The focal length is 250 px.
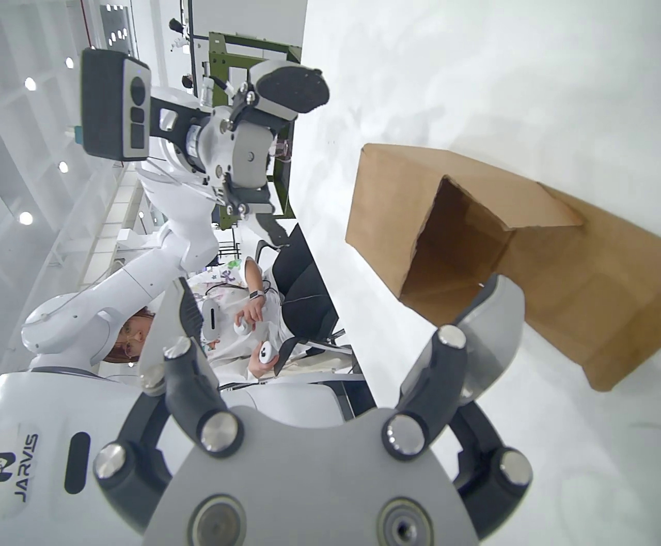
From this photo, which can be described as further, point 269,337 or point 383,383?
point 269,337

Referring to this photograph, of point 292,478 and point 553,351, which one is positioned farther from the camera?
point 553,351

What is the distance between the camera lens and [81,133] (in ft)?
0.482

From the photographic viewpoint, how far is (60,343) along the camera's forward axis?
0.389m

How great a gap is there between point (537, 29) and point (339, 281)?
0.378m

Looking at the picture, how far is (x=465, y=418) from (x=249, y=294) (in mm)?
920

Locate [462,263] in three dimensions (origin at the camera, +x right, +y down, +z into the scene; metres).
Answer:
(0.111, 0.005, 0.193)

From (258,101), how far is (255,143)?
42 mm

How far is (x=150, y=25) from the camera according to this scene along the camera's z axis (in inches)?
168.69

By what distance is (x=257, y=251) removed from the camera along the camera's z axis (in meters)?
1.085

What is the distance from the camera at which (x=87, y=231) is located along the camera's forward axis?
15.778 ft

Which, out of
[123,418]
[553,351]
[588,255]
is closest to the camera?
[588,255]

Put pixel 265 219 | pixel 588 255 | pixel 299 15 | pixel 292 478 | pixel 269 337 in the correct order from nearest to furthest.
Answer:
pixel 292 478 < pixel 588 255 < pixel 265 219 < pixel 269 337 < pixel 299 15

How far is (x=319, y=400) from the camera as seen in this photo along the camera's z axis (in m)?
0.525

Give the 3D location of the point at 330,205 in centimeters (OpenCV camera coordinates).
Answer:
(1.1, -9.4, 43.4)

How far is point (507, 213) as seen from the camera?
0.334 ft

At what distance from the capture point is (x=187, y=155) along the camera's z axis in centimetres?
25.6

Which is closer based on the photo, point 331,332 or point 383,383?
point 383,383

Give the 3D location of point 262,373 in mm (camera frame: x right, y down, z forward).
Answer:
(-210, 389, 818)

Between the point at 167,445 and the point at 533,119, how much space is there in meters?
0.549

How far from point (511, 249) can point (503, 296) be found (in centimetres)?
11.0

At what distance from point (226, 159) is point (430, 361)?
8.69 inches

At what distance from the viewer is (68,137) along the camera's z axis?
14.019 feet
